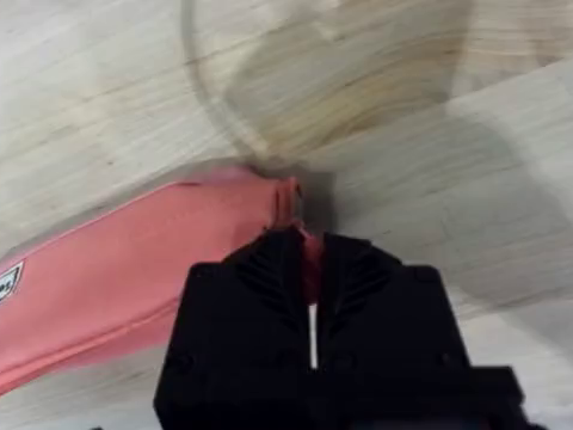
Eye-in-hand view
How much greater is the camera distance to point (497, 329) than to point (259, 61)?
approximately 50 millimetres
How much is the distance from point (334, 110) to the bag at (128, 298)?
approximately 140 millimetres
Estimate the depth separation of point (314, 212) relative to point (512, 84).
approximately 45 millimetres
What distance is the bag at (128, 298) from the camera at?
approximately 222 millimetres
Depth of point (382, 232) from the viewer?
approximately 249 millimetres
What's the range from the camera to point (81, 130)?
approximately 247 millimetres
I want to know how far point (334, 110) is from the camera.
approximately 222 millimetres
